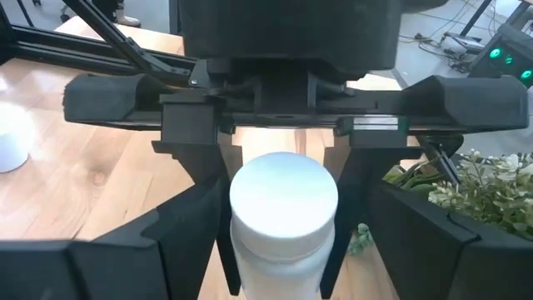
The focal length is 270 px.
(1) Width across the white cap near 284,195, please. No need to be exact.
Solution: 3 cm.
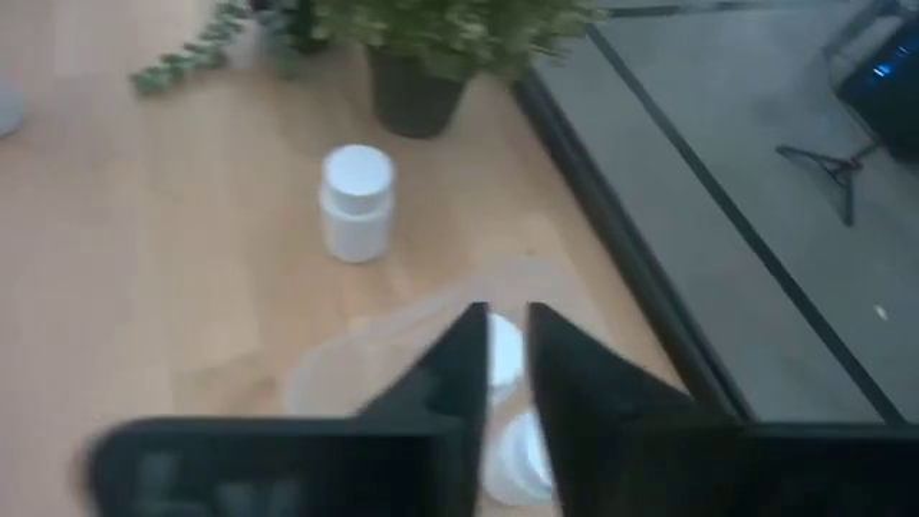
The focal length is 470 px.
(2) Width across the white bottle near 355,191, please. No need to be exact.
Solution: 4 cm.
